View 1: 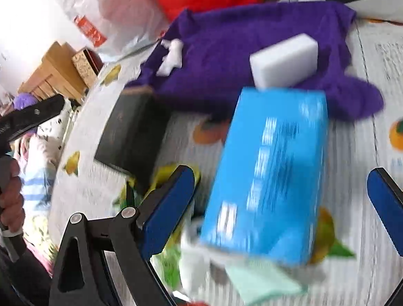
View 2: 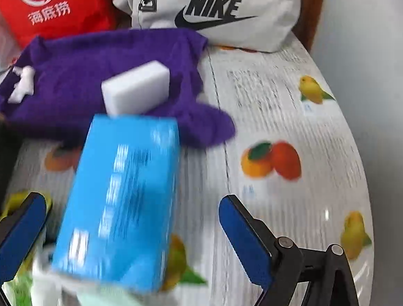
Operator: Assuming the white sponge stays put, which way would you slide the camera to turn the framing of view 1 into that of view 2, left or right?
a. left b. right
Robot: b
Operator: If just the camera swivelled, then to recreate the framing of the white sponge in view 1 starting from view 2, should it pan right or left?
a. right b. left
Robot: b
